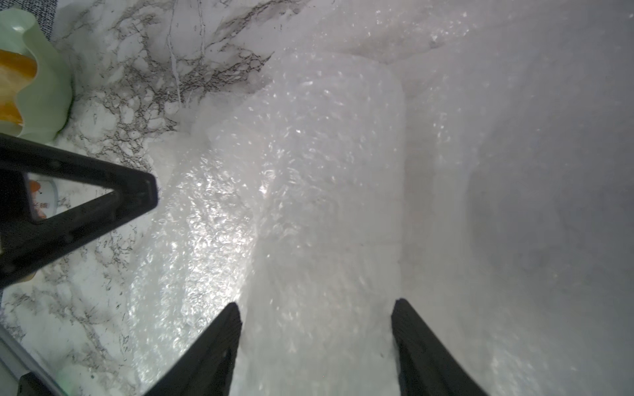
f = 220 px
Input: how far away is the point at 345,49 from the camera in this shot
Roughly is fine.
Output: approx. 0.19 meters
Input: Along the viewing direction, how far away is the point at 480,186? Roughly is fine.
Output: approx. 0.15 meters
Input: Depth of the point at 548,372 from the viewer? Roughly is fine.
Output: approx. 0.13 meters
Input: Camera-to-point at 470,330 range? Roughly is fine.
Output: approx. 0.14 meters
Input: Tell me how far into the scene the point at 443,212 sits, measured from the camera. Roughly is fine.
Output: approx. 0.15 meters
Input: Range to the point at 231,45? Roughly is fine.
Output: approx. 0.25 meters
